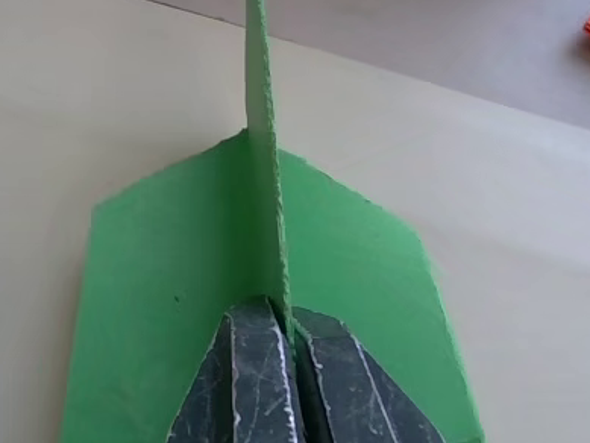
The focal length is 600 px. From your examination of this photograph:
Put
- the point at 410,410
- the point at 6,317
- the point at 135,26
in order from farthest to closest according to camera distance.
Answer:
1. the point at 135,26
2. the point at 6,317
3. the point at 410,410

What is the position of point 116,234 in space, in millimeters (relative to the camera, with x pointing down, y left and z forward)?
(3, 35, 115)

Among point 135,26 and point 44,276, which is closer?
point 44,276

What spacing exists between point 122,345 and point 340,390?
5.0 centimetres

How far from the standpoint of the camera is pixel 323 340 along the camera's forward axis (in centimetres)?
8.0

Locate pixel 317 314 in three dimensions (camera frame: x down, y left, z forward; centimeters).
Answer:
(1.4, -0.3, 9.1)

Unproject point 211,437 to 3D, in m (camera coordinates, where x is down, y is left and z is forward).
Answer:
(0.023, 0.009, 0.062)

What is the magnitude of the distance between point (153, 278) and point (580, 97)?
16.5cm

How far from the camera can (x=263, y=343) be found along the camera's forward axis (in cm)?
7.7

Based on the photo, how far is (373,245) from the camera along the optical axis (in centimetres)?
13.3

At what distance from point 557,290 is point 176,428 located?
0.378ft

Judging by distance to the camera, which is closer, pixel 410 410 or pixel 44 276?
pixel 410 410

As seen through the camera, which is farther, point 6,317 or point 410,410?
point 6,317

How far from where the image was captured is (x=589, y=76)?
218 millimetres

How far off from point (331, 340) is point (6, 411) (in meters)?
0.060

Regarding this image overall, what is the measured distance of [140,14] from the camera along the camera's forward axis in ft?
0.548

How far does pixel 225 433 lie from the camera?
62mm

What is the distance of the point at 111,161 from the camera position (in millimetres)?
135

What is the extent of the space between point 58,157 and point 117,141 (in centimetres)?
1.5

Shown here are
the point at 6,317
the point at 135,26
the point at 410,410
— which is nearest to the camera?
the point at 410,410

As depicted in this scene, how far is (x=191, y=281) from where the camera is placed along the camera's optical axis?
11.0 centimetres

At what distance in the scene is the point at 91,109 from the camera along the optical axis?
0.141 metres

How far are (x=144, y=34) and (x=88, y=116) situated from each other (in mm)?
36
